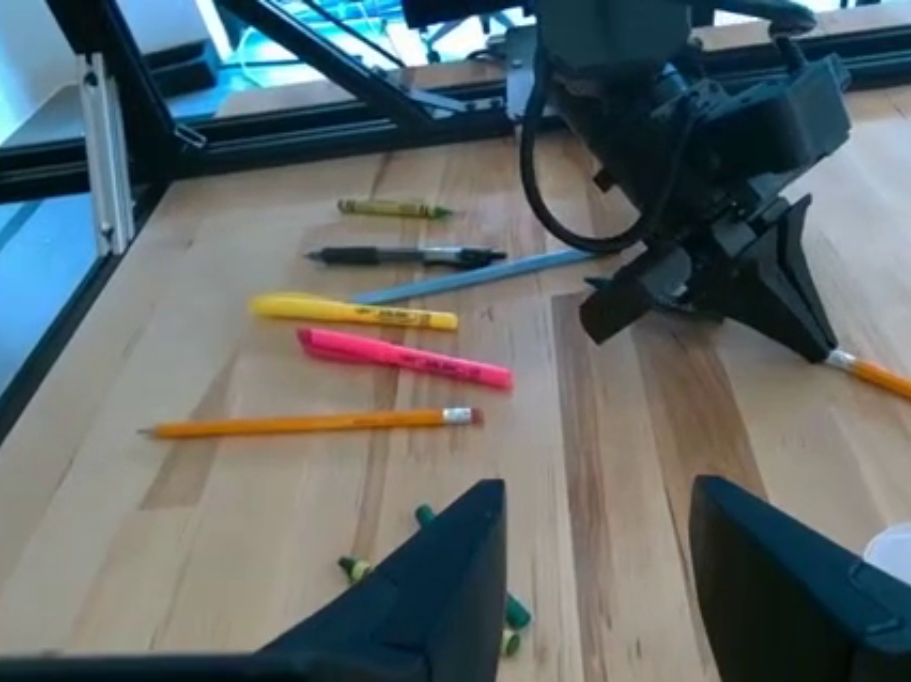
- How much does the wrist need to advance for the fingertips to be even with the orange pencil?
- The orange pencil: 24.0 cm.
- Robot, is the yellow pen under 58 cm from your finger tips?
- Yes.
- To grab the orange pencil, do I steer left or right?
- Left, I think.
